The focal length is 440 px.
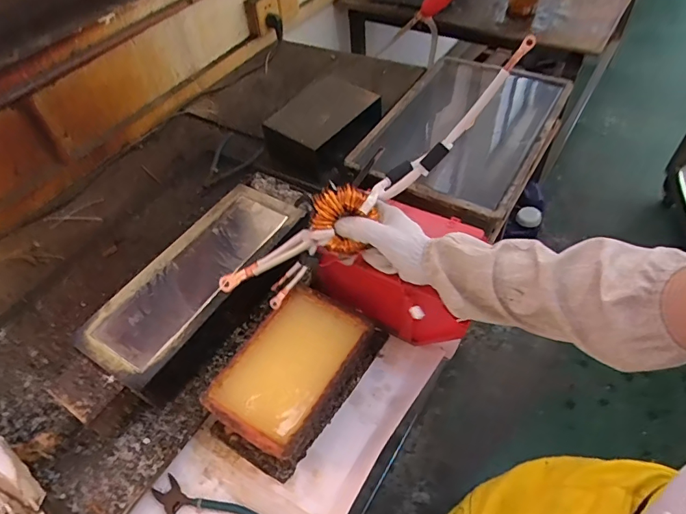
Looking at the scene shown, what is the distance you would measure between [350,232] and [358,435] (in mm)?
253

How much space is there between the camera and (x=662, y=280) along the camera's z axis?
1.202 feet

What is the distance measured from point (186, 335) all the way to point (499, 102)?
1.51m

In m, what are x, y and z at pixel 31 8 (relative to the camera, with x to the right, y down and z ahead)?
(-0.557, -0.444, 0.790)

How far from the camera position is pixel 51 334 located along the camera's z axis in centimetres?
67.3

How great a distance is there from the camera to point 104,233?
788 millimetres

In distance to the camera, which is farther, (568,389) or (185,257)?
(568,389)

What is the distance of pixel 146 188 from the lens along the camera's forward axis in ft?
2.91

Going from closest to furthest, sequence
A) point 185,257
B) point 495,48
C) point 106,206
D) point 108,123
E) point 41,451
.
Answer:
point 41,451, point 185,257, point 106,206, point 108,123, point 495,48

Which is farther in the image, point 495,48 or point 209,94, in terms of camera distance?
point 495,48

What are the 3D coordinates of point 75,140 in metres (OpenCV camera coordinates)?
(-0.562, -0.245, 0.929)

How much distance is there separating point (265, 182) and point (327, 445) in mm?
419

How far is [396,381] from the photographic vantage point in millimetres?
587

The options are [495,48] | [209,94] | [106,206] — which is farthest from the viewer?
[495,48]

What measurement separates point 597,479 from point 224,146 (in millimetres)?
831

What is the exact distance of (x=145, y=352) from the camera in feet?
1.80

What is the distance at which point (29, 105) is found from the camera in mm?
820

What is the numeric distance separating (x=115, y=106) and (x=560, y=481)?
1069 millimetres

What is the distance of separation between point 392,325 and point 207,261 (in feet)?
0.93

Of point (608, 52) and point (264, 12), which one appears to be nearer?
point (608, 52)

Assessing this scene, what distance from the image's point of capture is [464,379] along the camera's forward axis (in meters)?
1.36

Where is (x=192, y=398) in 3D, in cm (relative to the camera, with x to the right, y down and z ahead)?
(-20.0, 18.9, 58.9)

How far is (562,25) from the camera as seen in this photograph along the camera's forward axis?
1.15 m
